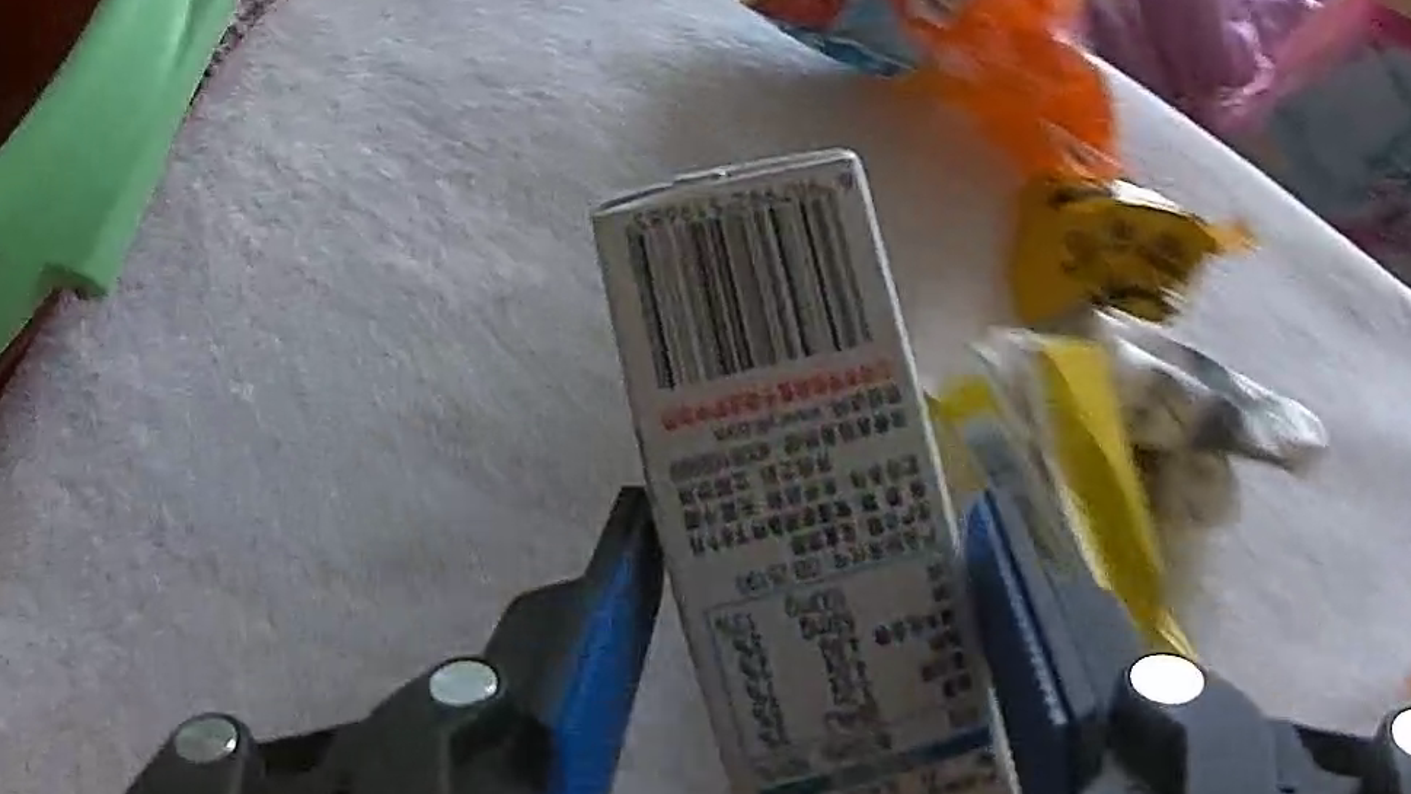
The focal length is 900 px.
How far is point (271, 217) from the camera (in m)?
0.162
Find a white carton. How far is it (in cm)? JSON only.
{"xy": [797, 450], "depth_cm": 10.7}
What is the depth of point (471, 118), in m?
0.195
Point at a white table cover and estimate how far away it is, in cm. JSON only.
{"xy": [316, 305], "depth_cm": 16.0}
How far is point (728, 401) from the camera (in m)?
0.108
